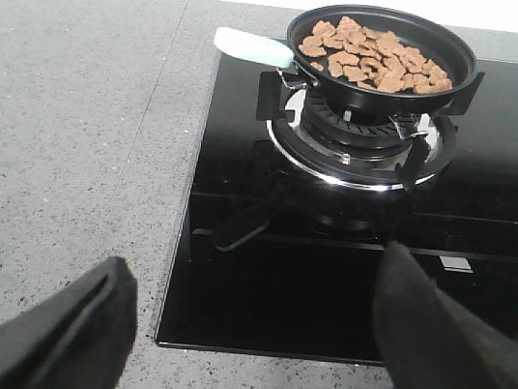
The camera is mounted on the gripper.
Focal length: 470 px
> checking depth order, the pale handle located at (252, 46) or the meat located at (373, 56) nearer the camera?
pale handle
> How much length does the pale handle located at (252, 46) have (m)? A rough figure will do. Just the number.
0.06
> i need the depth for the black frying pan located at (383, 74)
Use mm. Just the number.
408
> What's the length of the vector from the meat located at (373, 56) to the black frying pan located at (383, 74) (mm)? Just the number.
30
